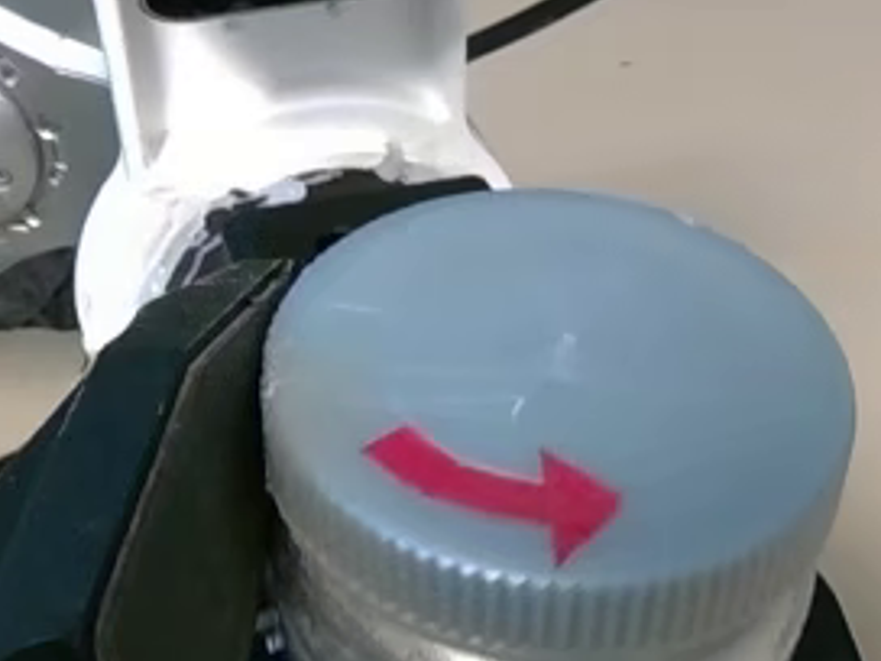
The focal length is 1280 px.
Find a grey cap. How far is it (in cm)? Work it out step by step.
Location: (565, 419)
Endpoints: (265, 397), (845, 450)
Size in pixels = sqrt((845 - 265)**2 + (450 - 397)**2) = 582 px
Actual size ~ 4.8 cm
Distance = focal length * actual size / size in pixels = 1280 * 4.8 / 582 = 10.6 cm
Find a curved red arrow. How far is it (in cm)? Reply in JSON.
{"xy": [565, 500], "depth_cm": 9.5}
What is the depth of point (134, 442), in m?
0.089
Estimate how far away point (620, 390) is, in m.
0.104
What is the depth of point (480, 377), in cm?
10.4
